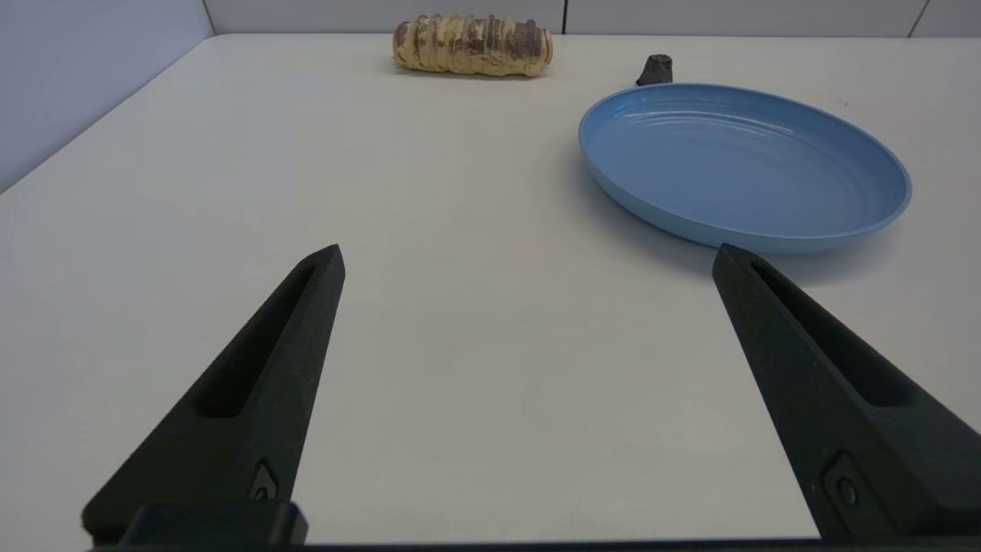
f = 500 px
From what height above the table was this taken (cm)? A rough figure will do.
18
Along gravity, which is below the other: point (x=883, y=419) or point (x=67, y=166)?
point (x=67, y=166)
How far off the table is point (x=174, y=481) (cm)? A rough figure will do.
12
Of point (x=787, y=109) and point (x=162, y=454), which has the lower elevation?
point (x=787, y=109)
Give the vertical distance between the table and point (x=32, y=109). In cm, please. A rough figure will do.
3
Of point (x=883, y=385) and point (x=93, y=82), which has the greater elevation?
point (x=883, y=385)
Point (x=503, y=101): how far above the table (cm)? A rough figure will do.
0
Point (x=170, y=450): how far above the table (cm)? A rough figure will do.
11
